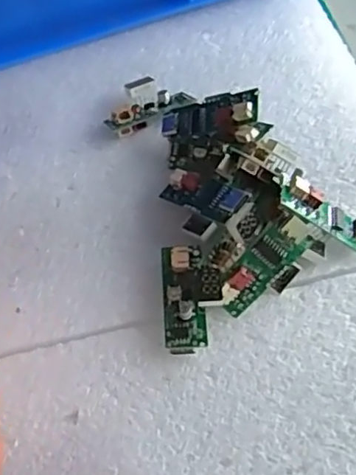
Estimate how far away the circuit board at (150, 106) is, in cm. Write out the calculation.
Opposite edges: (116, 134), (192, 95)
Real size ~ 3.7 cm
Size in the image = sqrt((192 - 116)**2 + (134 - 95)**2) = 85 px
Focal length ~ 590 px
Distance from the camera = focal length * real size / size in the image = 590 * 3.7 / 85 = 25.7 cm
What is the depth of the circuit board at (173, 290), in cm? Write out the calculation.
Opposite edges: (180, 246), (186, 354)
Real size ~ 3.7 cm
Size in the image = sqrt((186 - 180)**2 + (354 - 246)**2) = 108 px
Distance from the camera = focal length * real size / size in the image = 590 * 3.7 / 108 = 20.2 cm
